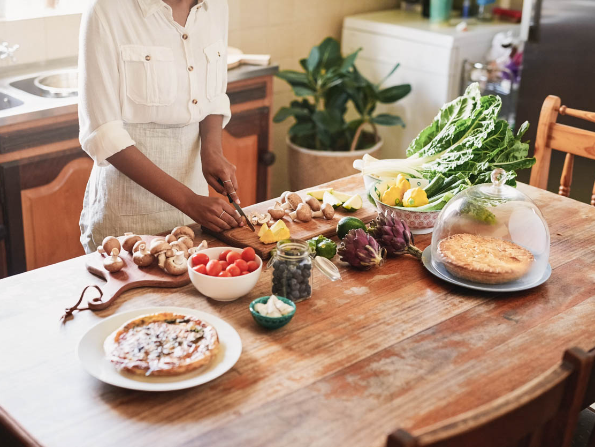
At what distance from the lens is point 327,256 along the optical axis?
1.58 meters

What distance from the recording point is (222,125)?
203 centimetres

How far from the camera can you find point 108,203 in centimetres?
190

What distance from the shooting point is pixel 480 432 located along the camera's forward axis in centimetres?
86

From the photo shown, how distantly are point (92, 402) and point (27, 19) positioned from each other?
2198 millimetres

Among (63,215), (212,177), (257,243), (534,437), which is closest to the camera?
(534,437)

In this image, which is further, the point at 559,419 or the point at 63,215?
the point at 63,215

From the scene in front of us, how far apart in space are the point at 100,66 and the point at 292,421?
1011mm

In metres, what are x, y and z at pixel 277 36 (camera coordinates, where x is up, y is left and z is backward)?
(0.98, 0.10, -3.66)

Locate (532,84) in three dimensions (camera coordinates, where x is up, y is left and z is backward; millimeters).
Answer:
(635, -1077, -3226)

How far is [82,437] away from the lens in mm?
1011

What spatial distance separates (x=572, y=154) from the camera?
88.5 inches

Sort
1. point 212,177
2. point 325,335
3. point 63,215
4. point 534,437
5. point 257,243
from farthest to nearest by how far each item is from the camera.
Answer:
point 63,215 > point 212,177 > point 257,243 > point 325,335 > point 534,437

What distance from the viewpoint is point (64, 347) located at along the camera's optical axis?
1233mm

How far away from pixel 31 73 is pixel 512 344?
2300 millimetres

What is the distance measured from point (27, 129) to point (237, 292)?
1351 mm

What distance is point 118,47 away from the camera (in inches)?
66.8

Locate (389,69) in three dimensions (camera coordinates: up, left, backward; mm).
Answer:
(805, -480, -3658)

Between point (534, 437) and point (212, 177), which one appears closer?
point (534, 437)

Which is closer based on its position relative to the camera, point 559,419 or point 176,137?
point 559,419

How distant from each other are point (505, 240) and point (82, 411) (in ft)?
3.26

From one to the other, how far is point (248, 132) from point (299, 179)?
547 millimetres

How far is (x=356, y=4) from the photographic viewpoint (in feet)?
12.9
